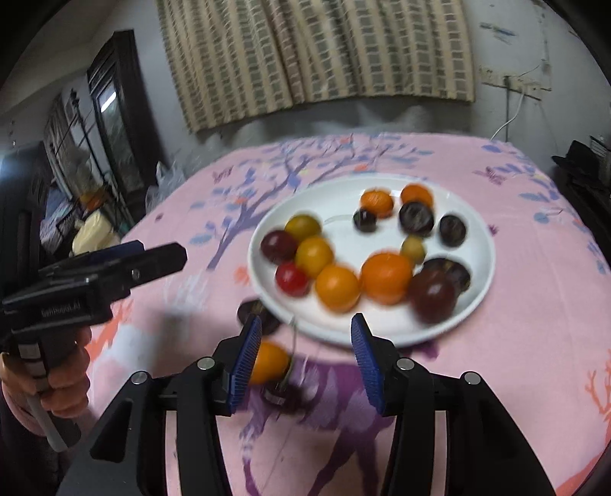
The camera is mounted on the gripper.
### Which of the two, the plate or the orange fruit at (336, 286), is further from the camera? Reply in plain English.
The farther one is the plate.

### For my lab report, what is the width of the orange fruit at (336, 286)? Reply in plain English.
Just about 0.038 metres.

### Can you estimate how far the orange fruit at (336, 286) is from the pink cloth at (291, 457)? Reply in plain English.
Roughly 0.134 metres.

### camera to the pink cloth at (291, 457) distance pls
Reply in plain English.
It's roughly 0.120 metres from the lens.

